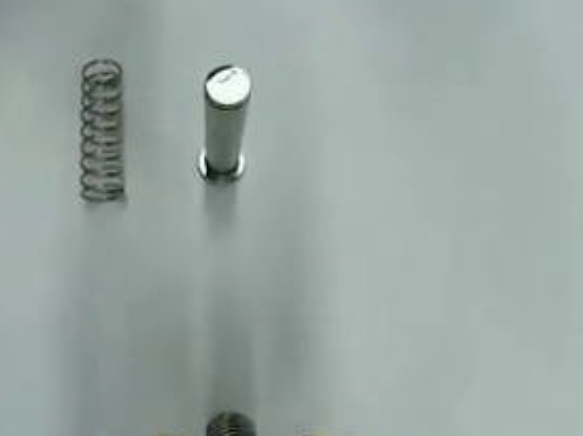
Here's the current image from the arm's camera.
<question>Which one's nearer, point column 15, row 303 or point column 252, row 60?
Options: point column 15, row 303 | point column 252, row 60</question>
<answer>point column 15, row 303</answer>
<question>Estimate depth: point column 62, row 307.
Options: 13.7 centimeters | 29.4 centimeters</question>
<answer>13.7 centimeters</answer>
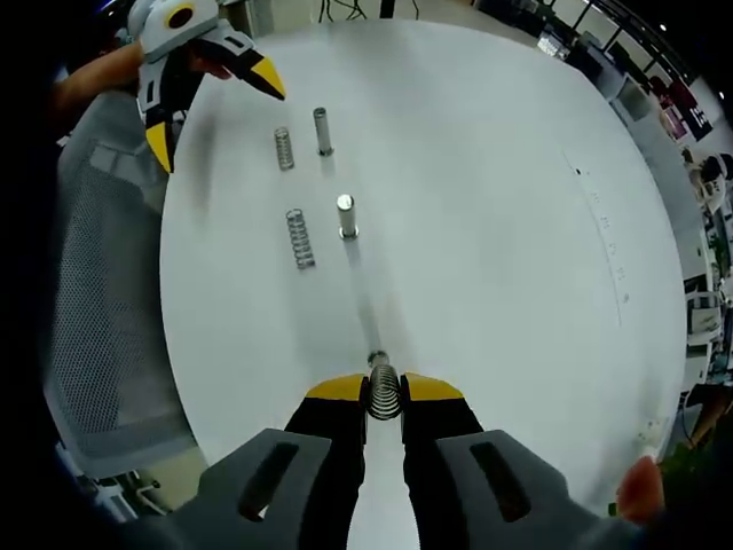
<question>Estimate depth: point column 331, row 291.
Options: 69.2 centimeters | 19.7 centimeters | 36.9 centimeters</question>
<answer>19.7 centimeters</answer>
